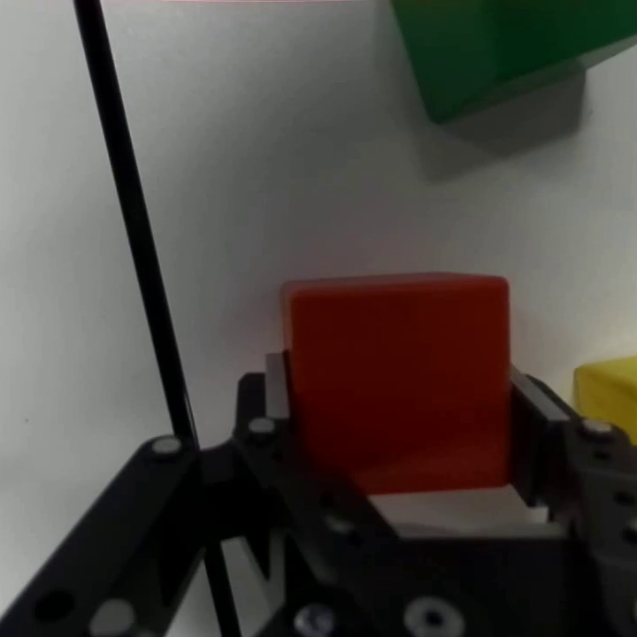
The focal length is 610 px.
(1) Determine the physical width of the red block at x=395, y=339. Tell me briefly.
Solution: The breadth of the red block at x=395, y=339 is about 5.1 centimetres.
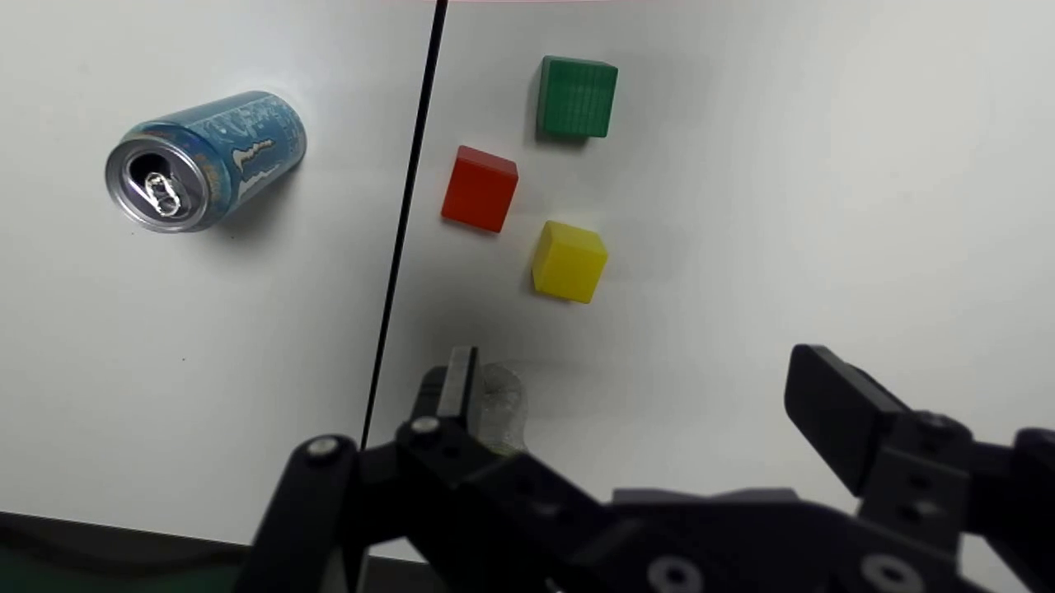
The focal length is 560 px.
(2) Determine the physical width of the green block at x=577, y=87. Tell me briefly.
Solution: The breadth of the green block at x=577, y=87 is about 5.3 centimetres.
